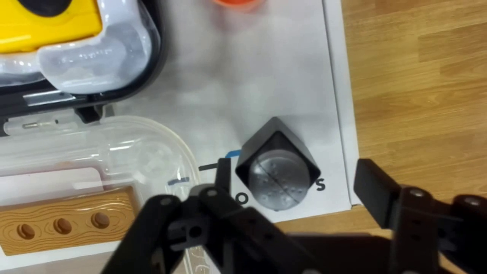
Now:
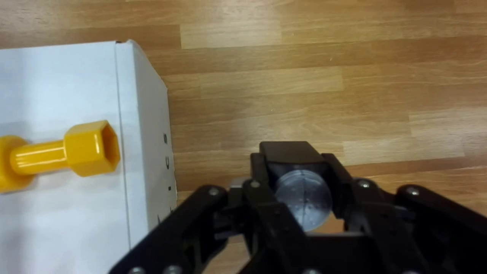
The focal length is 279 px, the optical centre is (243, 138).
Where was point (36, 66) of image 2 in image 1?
out of view
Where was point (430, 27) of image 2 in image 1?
out of view
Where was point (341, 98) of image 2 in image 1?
out of view
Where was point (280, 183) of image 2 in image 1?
moved
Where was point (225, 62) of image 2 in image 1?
out of view
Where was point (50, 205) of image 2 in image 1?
out of view
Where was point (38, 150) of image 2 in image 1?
out of view
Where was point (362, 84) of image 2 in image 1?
out of view
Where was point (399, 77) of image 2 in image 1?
out of view
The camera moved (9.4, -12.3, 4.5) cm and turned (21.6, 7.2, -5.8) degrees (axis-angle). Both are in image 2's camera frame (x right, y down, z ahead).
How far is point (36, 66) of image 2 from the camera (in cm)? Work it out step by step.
In image 1: out of view, so can't triangulate
Estimated depth ≈ 16.5 cm
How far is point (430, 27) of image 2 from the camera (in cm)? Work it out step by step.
In image 1: out of view, so can't triangulate
Estimated depth ≈ 30.8 cm
